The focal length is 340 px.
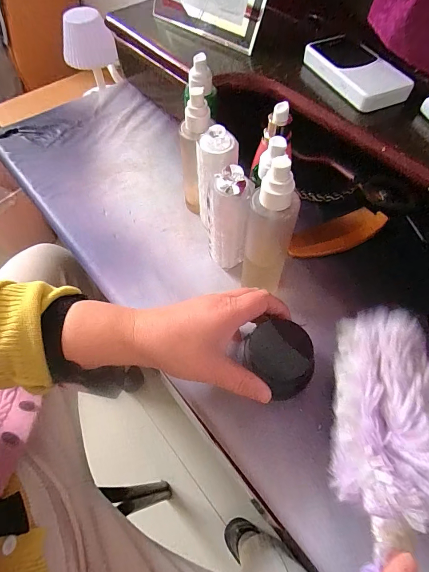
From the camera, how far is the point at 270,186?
10.57 inches

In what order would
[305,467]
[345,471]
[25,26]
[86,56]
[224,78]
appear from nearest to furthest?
[345,471], [305,467], [224,78], [86,56], [25,26]

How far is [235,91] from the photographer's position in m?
0.466

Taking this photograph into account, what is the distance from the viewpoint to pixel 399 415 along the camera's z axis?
0.228m

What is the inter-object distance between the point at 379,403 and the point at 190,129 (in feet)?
1.045

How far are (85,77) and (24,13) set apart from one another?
0.270 meters

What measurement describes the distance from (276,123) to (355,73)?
15.0 cm

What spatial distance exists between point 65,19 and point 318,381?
3.169 ft

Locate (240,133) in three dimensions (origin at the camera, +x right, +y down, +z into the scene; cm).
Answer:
(3.9, -23.5, 52.0)

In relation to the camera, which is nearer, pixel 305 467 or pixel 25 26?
pixel 305 467

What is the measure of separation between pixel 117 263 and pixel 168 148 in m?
0.233

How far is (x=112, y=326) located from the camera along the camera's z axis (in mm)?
265

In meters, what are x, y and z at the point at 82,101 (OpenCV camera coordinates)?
(-0.240, -0.334, 0.614)

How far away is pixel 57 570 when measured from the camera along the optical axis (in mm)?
286

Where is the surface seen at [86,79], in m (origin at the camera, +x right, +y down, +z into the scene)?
(-0.380, -0.613, 1.007)

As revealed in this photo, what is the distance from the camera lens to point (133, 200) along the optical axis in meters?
0.486

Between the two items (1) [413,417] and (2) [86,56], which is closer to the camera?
(1) [413,417]

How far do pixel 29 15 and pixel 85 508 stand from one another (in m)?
1.304

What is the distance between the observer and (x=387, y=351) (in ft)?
0.849

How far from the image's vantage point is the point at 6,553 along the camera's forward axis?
0.848ft

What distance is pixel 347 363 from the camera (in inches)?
10.08

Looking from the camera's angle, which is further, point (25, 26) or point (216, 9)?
point (25, 26)

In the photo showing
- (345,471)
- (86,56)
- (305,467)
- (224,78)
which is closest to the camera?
(345,471)
